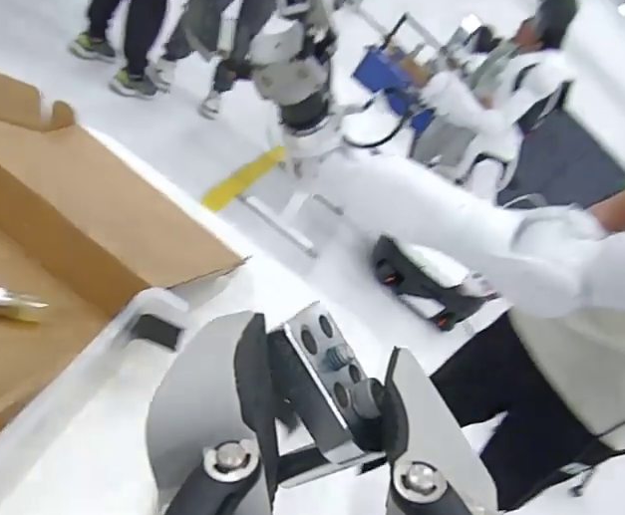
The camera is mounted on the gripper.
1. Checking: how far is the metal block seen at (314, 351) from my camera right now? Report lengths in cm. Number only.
13.0
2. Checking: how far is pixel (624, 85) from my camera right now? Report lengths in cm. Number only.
579.7
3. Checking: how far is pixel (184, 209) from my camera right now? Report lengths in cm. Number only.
75.7
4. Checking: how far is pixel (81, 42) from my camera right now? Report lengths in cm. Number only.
244.5
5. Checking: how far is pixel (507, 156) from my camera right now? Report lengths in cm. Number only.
235.7
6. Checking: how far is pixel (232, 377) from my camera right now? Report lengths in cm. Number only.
10.3
